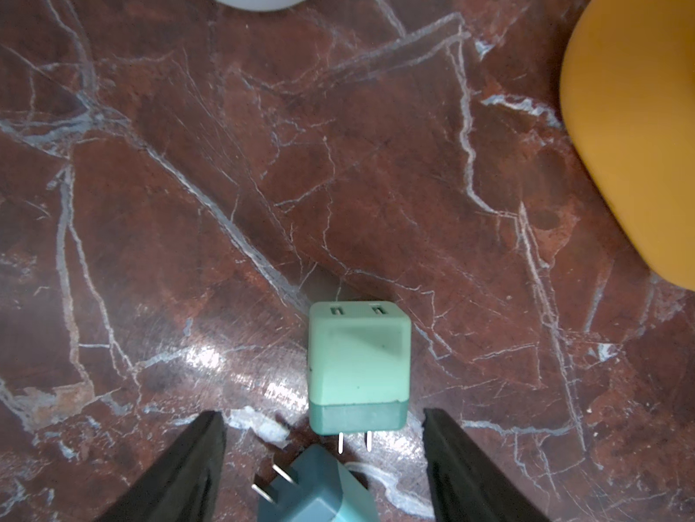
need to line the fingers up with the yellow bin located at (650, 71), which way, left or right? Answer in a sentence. Pretty sure it's right.
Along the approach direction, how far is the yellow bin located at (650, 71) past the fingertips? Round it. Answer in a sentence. I'd say 4 cm.
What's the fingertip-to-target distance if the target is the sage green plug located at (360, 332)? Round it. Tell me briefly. 3 cm away.
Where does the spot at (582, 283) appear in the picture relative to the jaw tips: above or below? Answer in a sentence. In the picture, the spot at (582, 283) is above the jaw tips.
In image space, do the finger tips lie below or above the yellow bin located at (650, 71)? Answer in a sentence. The finger tips appear below the yellow bin located at (650, 71) in the camera image.
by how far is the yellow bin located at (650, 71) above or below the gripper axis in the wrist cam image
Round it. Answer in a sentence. Moving 10 cm up aligns it.
